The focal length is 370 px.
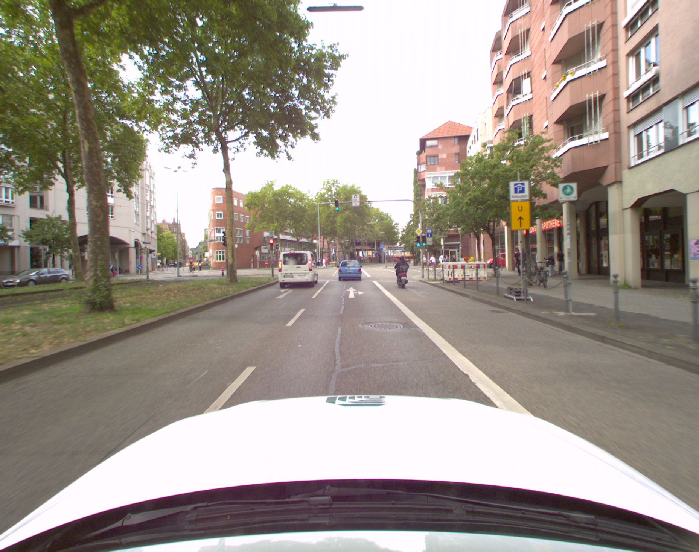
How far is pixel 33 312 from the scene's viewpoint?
9.33m

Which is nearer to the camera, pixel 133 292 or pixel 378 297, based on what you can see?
pixel 378 297

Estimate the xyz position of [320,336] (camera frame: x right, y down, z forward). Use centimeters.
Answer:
(-58, 118, 740)

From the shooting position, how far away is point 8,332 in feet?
23.0

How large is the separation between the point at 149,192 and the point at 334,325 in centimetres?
7046

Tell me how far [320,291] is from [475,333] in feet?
33.8

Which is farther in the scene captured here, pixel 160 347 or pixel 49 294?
pixel 49 294

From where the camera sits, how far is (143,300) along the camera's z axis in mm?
12105

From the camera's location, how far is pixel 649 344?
5.82 m

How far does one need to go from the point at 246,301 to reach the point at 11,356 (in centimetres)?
792

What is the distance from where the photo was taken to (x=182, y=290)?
16467 mm

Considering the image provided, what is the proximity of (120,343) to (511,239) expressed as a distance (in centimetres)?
3336

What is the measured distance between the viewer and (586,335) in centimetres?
709

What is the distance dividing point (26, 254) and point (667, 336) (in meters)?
49.7

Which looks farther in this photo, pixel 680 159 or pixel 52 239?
pixel 52 239

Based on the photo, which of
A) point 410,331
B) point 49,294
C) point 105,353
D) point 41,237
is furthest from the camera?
point 41,237

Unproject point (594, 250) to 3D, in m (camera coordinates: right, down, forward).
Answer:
(15.93, -1.70, 23.61)

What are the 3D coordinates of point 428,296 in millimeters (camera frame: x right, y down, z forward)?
(3089, 784, 14277)

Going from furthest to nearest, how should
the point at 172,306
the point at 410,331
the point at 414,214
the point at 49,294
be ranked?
1. the point at 414,214
2. the point at 49,294
3. the point at 172,306
4. the point at 410,331

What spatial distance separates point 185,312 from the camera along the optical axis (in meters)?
10.0

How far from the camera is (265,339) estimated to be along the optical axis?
7188 millimetres

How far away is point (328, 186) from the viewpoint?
226 feet

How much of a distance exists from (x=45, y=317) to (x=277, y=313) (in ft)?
17.2
